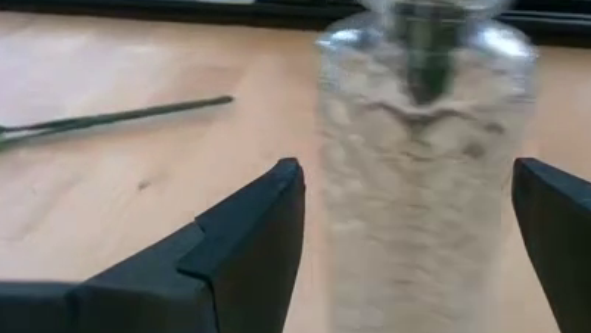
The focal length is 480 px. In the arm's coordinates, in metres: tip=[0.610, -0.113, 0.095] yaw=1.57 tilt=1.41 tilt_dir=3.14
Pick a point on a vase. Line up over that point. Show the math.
Vase: pixel (428, 180)
Where the gripper would land: (407, 186)
Offset right in the picture ≈ 0.004 m
Offset up in the picture ≈ 0.000 m
Picture right, in the arm's axes = (cos(yaw), sin(yaw)) = (cos(1.57), sin(1.57)) = (0.001, 1.000)
Picture up, in the arm's axes = (-sin(yaw), cos(yaw)) = (-1.000, 0.001)
Move = offset right × picture right + offset up × picture up = 0.004 × (0.001, 1.000) + 0.000 × (-1.000, 0.001) = (0.000, 0.004) m
Target = tip + move = (0.610, -0.113) + (0.000, 0.004) = (0.610, -0.109) m
Distance to move = √(0.000² + 0.004²) = 0.004 m
Lined up before the move (within 0.02 m)? 0.004 < 0.02, so yes
